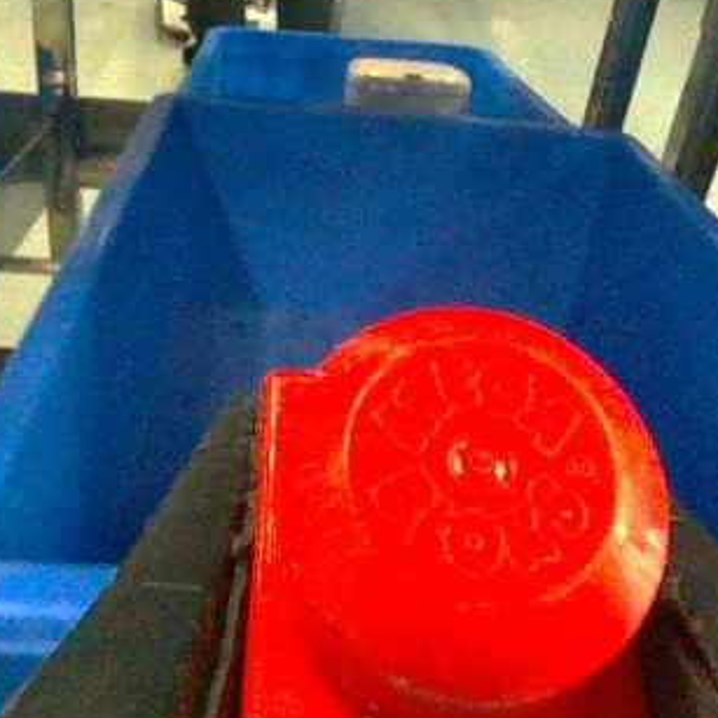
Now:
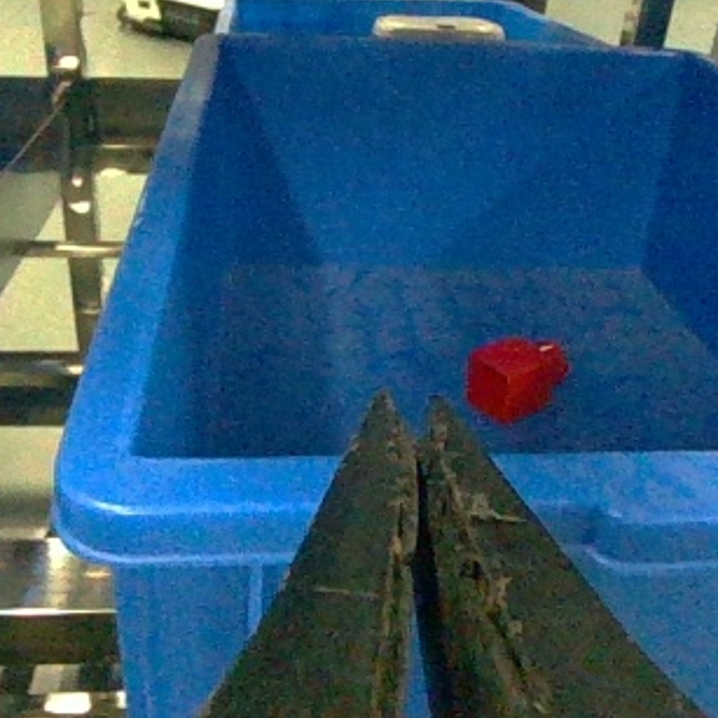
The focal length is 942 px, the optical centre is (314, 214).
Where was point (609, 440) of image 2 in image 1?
hidden
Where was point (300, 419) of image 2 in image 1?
hidden
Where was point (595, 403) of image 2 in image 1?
hidden
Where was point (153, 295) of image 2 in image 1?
[30, 389]
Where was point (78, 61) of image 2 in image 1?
[67, 77]
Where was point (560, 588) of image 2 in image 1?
on the gripper
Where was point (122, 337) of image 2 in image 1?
out of view
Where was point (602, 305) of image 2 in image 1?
hidden
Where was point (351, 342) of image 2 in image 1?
hidden
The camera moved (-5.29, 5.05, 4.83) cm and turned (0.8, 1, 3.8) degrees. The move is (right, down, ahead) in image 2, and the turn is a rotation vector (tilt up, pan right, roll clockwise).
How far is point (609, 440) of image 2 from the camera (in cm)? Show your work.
Match in image 1: hidden, so can't triangulate
Depth ≈ 51.0 cm
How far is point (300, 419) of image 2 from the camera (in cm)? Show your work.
Match in image 1: hidden, so can't triangulate
Depth ≈ 52.3 cm
